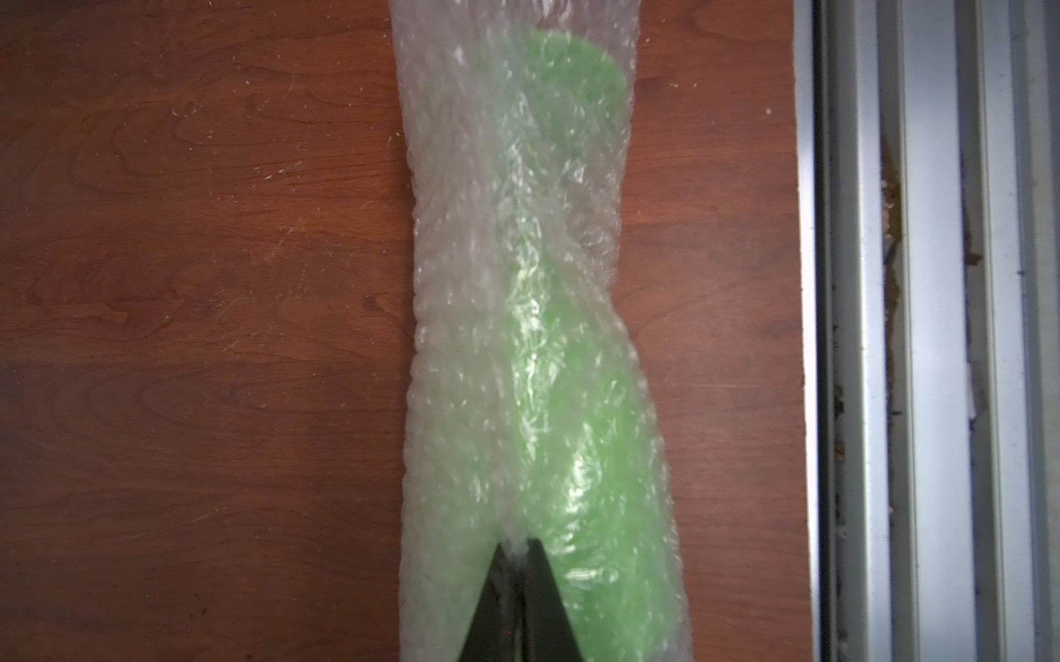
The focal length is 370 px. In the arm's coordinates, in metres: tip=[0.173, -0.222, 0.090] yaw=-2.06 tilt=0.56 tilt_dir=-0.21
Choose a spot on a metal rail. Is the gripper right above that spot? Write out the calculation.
Metal rail: at (928, 344)
Spot straight below the gripper: (553, 464)
Gap right in the image: about 0.158 m
Gap up in the image: about 0.051 m
Image right, in the arm's axes = (cos(yaw), sin(yaw)) = (cos(-2.06), sin(-2.06)) = (-0.470, -0.883)
Image up, in the arm's axes = (-sin(yaw), cos(yaw)) = (0.883, -0.470)
Move = gap right * image right + gap up * image up = 0.158 * (-0.470, -0.883) + 0.051 * (0.883, -0.470) = (-0.029, -0.163) m
Goal = tip + move = (0.173, -0.222) + (-0.029, -0.163) = (0.144, -0.385) m
Length of the move = sqrt((-0.029)^2 + (-0.163)^2) = 0.166 m
Lined up (within 0.02 m)? 0.166 >= 0.02, so no
